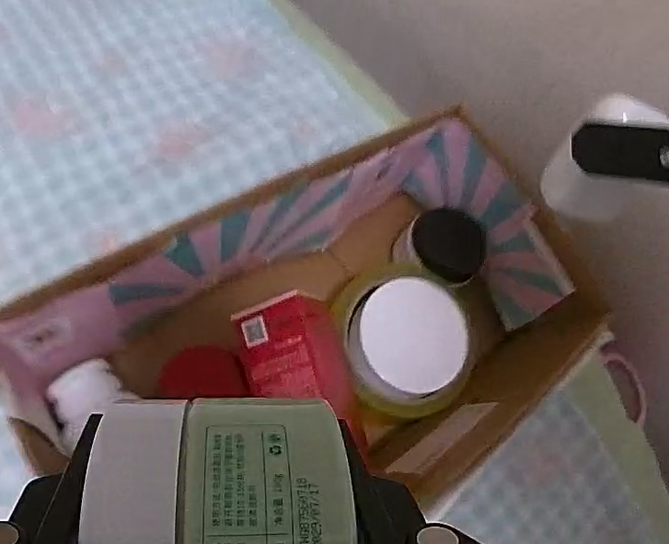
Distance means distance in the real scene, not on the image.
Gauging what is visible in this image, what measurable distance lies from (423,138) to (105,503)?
336 mm

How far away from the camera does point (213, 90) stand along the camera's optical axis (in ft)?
1.485

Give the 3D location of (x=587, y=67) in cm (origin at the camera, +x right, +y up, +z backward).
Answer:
(24.7, 19.1, -47.1)

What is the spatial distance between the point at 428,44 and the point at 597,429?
16.83 inches

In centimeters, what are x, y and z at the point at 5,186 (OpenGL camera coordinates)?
(-23.2, 6.5, -35.0)

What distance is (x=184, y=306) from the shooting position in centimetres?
32.1

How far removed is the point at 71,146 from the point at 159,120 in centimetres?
7.5

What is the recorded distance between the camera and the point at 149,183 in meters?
0.393

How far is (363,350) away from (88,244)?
7.85 inches

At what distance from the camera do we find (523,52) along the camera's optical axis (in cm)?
51.3

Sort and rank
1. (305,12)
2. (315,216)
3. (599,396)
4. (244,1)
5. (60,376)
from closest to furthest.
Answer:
(60,376) < (315,216) < (599,396) < (244,1) < (305,12)

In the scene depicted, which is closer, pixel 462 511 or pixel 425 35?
pixel 462 511

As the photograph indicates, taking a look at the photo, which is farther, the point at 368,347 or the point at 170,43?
the point at 170,43

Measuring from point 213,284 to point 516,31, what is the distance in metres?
0.401

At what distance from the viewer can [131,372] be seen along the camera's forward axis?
0.303 metres

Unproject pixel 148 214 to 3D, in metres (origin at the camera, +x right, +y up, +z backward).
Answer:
(-0.131, 0.042, -0.383)

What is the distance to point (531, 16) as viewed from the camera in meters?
0.486

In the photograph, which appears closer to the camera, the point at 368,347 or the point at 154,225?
the point at 368,347

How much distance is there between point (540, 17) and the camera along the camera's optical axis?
1.574 ft

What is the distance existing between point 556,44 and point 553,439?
354mm

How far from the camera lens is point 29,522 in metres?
0.075

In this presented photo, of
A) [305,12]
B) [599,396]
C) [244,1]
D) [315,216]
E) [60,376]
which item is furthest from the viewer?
[305,12]

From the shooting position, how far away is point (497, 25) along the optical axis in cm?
51.9
